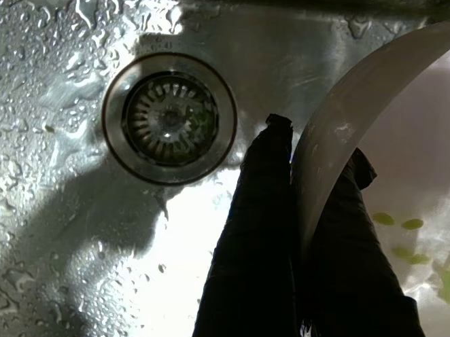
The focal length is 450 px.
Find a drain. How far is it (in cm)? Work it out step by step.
Pixel: (168, 104)
Edge pixels: (103, 118), (234, 118)
Size in the image = 234 − 103 = 131 px
True size ≈ 12.1 cm
Depth = focal length × true size ÷ size in the image = 450 × 12.1 ÷ 131 = 41.6 cm
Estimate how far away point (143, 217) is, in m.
0.42
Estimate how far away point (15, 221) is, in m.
0.41
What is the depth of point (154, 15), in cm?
39.7
